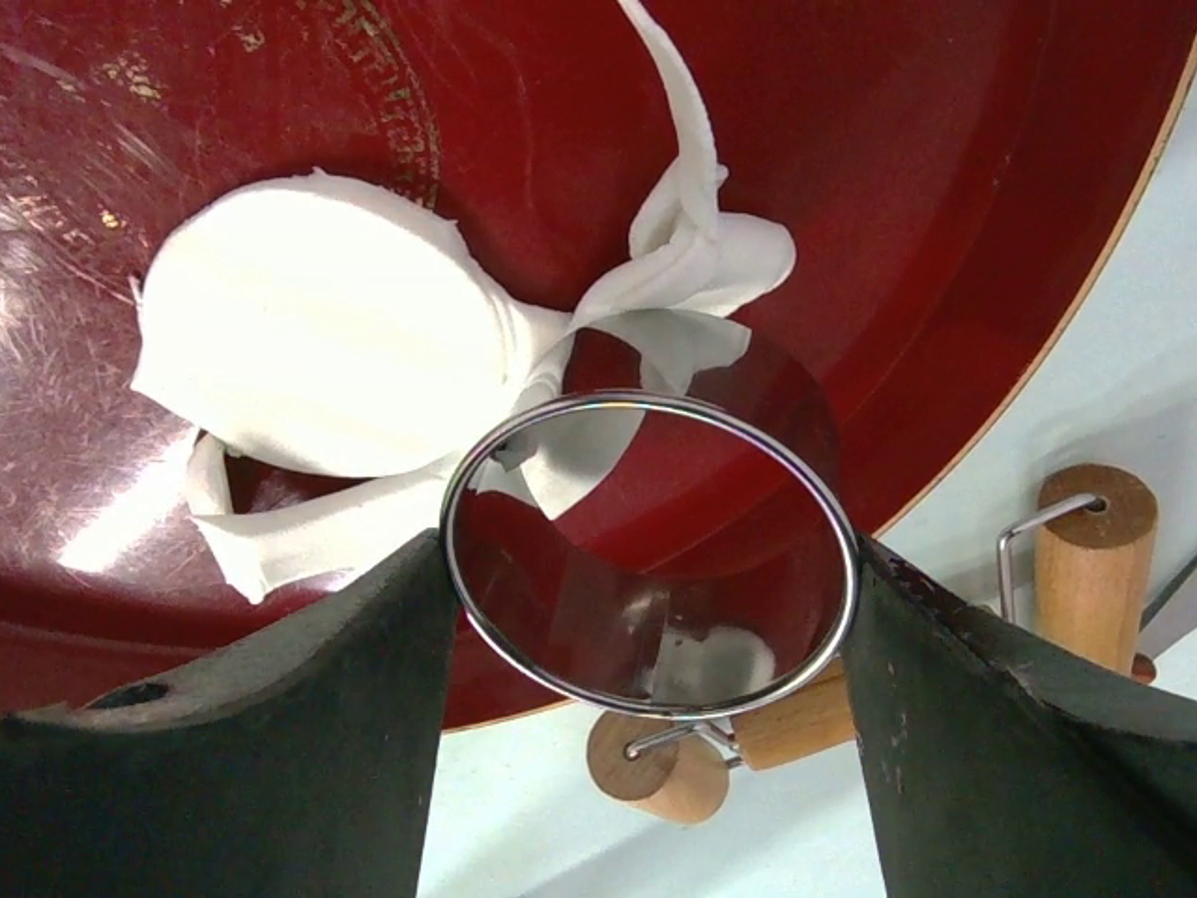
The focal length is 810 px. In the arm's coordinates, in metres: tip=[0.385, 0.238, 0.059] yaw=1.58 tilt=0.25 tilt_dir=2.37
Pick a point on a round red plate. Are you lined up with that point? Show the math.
Round red plate: at (941, 130)
Going straight down, the gripper lands at: (618, 410)
Gap right in the image ≈ 0.061 m
Gap up in the image ≈ 0.059 m
Image right, in the arm's axes = (cos(yaw), sin(yaw)) = (cos(1.58), sin(1.58)) = (-0.009, 1.000)
Image up, in the arm's axes = (-sin(yaw), cos(yaw)) = (-1.000, -0.009)
Move = gap right * image right + gap up * image up = 0.061 * (-0.009, 1.000) + 0.059 * (-1.000, -0.009) = (-0.060, 0.060) m
Target = tip + move = (0.385, 0.238) + (-0.060, 0.060) = (0.325, 0.298) m
Distance to move = sqrt((-0.060)^2 + 0.060^2) = 0.085 m
Lined up (within 0.02 m)? 0.085 >= 0.02, so no
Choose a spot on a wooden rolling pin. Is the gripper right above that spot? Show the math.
Wooden rolling pin: at (1095, 543)
Going straight down, the gripper lands at: (618, 410)
Gap right in the image ≈ 0.122 m
Gap up in the image ≈ -0.043 m
Image right, in the arm's axes = (cos(yaw), sin(yaw)) = (cos(1.58), sin(1.58)) = (-0.009, 1.000)
Image up, in the arm's axes = (-sin(yaw), cos(yaw)) = (-1.000, -0.009)
Move = gap right * image right + gap up * image up = 0.122 * (-0.009, 1.000) + (-0.043) * (-1.000, -0.009) = (0.042, 0.122) m
Target = tip + move = (0.385, 0.238) + (0.042, 0.122) = (0.427, 0.360) m
Distance to move = sqrt(0.042^2 + 0.122^2) = 0.129 m
Lined up (within 0.02 m)? 0.129 >= 0.02, so no
